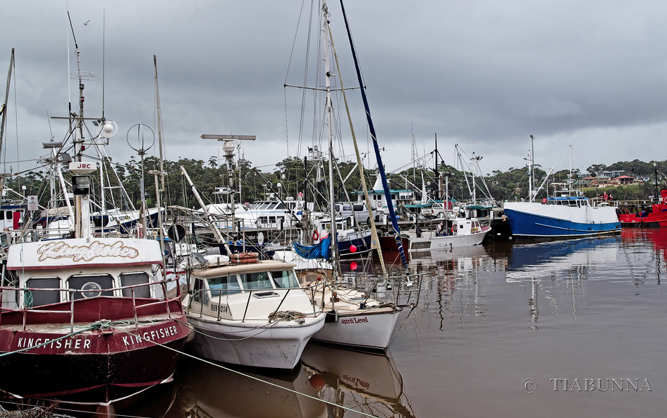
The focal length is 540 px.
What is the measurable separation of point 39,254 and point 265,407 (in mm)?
6122

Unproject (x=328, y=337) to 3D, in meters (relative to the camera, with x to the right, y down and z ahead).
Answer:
(-0.13, 3.62, 15.30)

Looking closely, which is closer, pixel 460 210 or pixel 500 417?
pixel 500 417

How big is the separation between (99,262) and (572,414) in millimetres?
10639

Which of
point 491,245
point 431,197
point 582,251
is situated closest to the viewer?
point 582,251

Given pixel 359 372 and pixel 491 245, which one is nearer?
pixel 359 372

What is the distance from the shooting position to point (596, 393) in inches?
460

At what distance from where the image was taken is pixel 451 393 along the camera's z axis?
12.0 metres

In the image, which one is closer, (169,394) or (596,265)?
(169,394)

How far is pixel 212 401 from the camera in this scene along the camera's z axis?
1224 cm

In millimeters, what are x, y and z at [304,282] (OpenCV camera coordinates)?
(-909, 2273, 16844)

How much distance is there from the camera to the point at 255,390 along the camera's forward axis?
12.5 metres

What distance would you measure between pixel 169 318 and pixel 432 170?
193 ft

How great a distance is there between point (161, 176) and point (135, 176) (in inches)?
2320

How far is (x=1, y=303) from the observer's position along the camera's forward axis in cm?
1171

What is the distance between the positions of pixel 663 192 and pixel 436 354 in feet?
238

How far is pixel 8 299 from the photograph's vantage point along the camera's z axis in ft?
42.6

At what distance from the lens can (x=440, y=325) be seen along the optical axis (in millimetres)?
18235

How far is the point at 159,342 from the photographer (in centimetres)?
1098

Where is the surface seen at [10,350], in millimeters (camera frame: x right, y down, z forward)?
(-6126, 2686, 10360)

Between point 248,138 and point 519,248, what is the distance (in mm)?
37819

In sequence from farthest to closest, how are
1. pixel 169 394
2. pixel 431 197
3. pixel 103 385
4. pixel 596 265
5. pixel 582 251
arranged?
pixel 431 197
pixel 582 251
pixel 596 265
pixel 169 394
pixel 103 385

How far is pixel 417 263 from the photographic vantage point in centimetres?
3852
